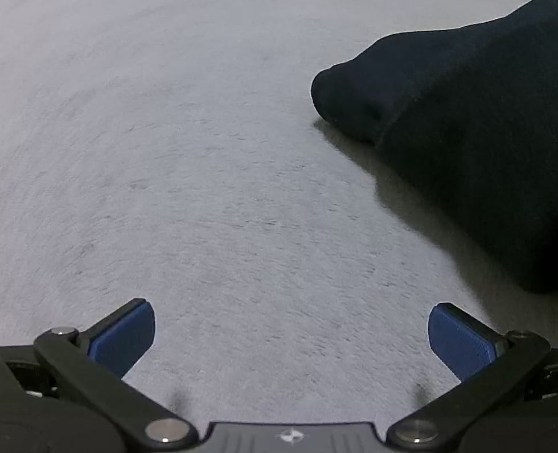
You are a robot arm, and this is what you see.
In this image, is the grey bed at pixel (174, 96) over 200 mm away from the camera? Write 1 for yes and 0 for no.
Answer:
1
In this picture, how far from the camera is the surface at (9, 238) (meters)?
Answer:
Approx. 0.238 m.
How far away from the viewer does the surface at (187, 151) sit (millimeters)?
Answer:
Approx. 285 mm.
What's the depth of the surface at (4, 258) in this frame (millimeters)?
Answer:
Approx. 228 mm.
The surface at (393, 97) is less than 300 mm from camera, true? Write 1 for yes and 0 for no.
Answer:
1
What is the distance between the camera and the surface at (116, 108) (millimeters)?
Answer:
Approx. 322 mm.
